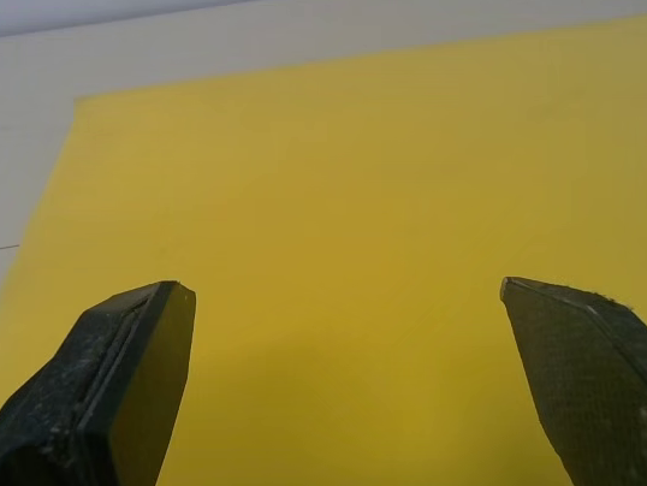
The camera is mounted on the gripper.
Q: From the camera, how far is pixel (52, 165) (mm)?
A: Depth: 258 mm.
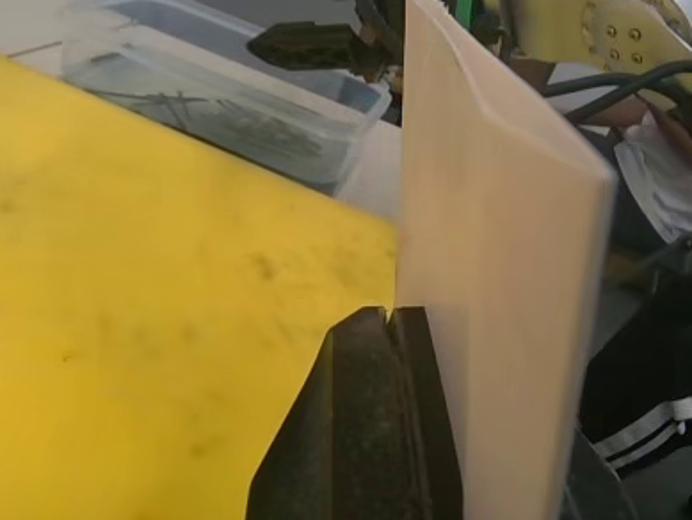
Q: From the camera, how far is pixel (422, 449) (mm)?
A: Depth: 61 mm.
